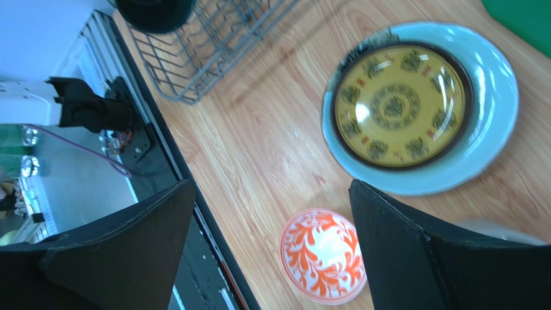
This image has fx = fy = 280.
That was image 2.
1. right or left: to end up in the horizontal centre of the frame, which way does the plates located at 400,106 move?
Left
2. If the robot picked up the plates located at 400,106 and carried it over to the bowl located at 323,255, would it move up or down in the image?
Down
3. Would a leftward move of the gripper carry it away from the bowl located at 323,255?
Yes
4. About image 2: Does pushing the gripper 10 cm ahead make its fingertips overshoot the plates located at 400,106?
No
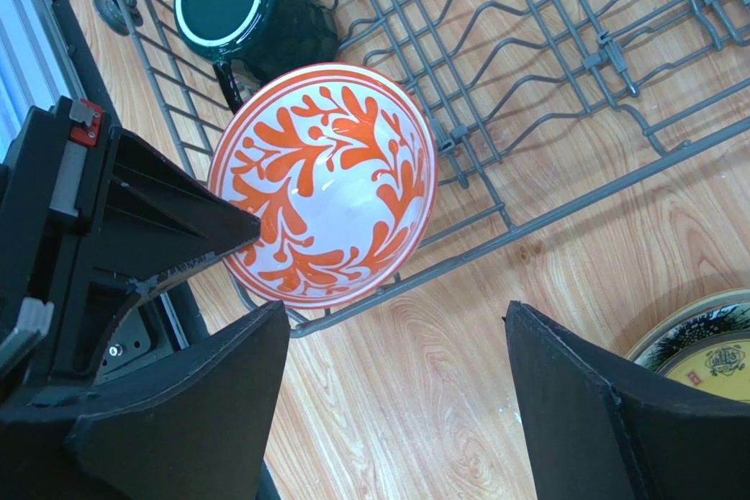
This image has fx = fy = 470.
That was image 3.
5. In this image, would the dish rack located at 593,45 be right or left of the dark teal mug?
Right
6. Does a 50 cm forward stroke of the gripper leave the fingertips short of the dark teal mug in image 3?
No
